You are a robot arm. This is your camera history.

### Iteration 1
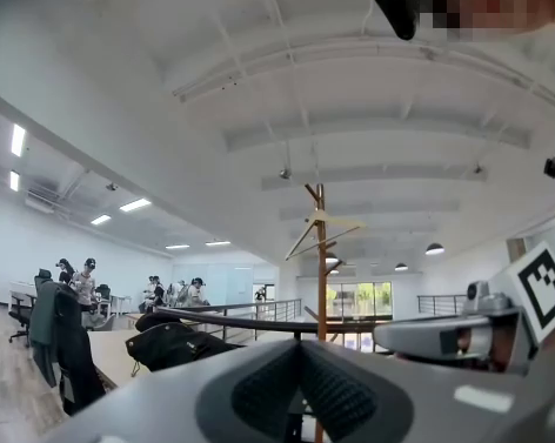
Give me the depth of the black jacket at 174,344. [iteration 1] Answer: 1.2 ft
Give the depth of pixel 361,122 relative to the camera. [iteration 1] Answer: 8.4 ft

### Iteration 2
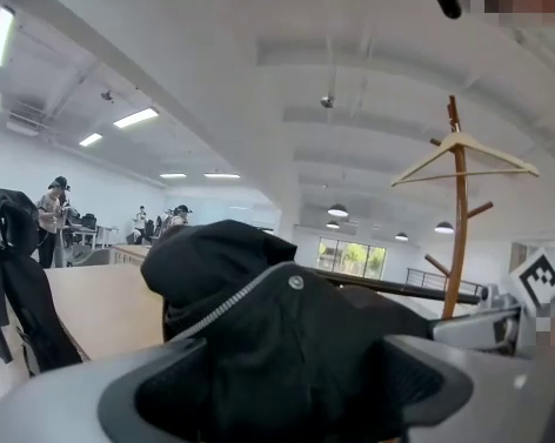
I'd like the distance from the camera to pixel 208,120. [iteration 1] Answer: 8.7 ft
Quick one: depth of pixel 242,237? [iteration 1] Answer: 11.9 ft
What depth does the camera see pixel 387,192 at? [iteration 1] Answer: 14.3 ft
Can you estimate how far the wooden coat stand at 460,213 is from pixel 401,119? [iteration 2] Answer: 12.4 ft
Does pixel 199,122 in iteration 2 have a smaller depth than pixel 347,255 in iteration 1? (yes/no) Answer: yes
